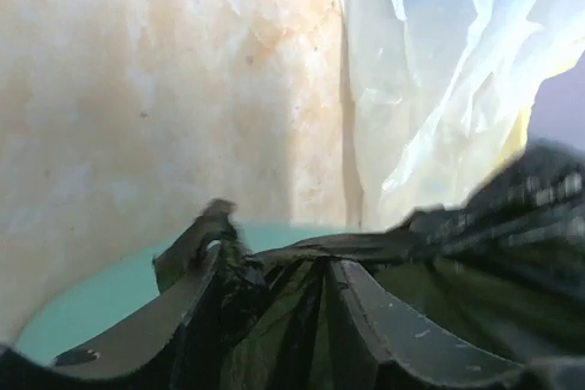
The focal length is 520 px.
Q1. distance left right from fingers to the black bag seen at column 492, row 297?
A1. Roughly 6.6 cm right for the black bag seen at column 492, row 297.

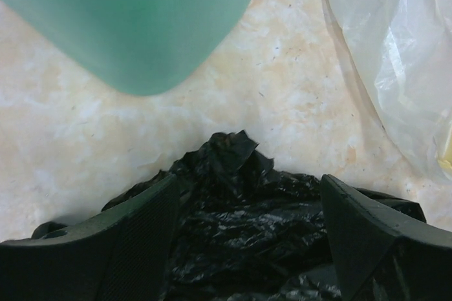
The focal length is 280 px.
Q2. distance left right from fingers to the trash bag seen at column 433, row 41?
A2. Roughly 18.6 cm right for the trash bag seen at column 433, row 41.

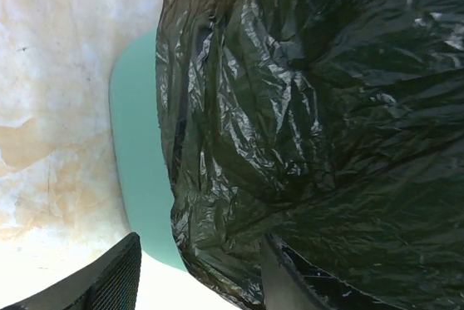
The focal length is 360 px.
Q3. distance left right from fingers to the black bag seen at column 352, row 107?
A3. Roughly 5.1 cm right for the black bag seen at column 352, row 107.

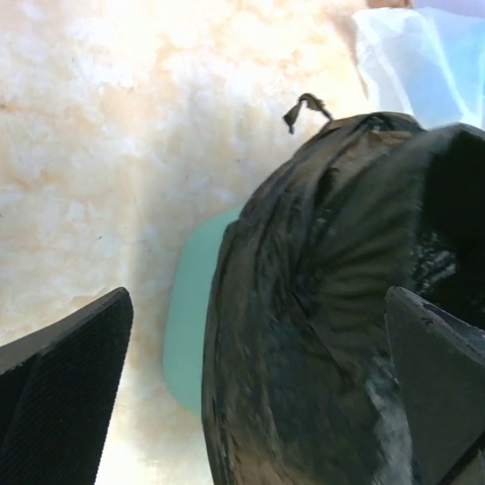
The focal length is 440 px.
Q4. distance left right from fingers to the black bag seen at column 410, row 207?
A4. Roughly 6.5 cm right for the black bag seen at column 410, row 207.

